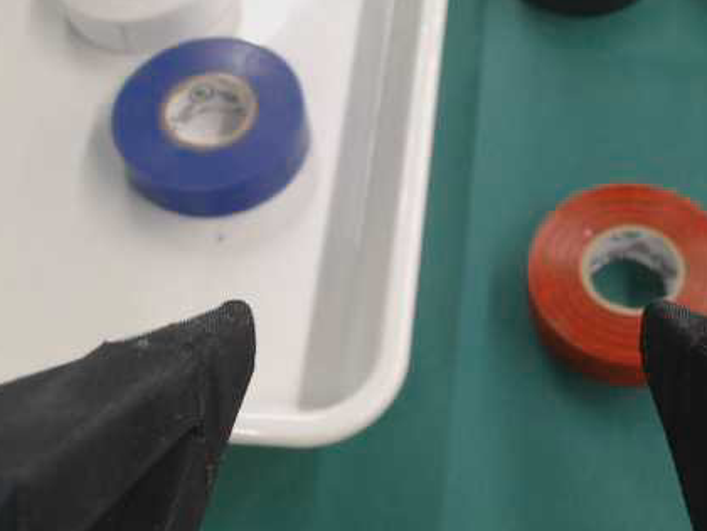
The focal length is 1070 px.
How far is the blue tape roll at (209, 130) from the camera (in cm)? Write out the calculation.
Actual size: about 7.2 cm
Opposite edges: (123, 156), (302, 97)
Apparent size = sqrt((302 - 123)^2 + (156 - 97)^2) = 188 px
Distance = focal length * actual size / apparent size = 1070 * 7.2 / 188 = 41.0 cm
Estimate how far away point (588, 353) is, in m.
0.365
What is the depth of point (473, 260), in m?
0.406
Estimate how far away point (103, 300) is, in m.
0.400
